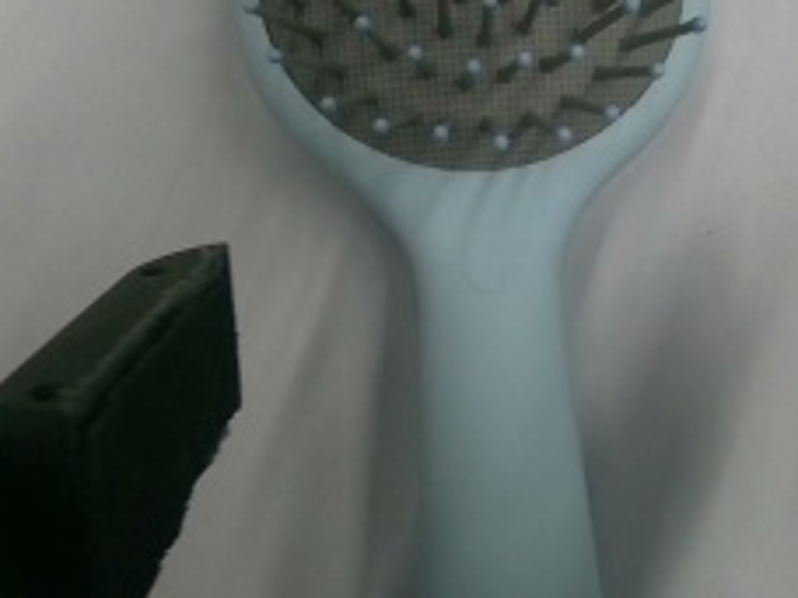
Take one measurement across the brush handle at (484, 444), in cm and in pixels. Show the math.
Physical size: about 2.1 cm
Endpoints: (425, 446), (579, 443)
Size in the image = sqrt((579 - 425)^2 + (446 - 443)^2) = 154 px
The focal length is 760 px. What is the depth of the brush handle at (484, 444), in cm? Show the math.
Distance from the camera = focal length * physical size / size in the image = 760 * 2.1 / 154 = 10.4 cm
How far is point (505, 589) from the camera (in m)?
0.097
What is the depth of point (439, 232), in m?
0.107
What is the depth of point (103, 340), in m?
0.072
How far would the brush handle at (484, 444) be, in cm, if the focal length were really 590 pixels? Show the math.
Distance from the camera = focal length * physical size / size in the image = 590 * 2.1 / 154 = 8.0 cm
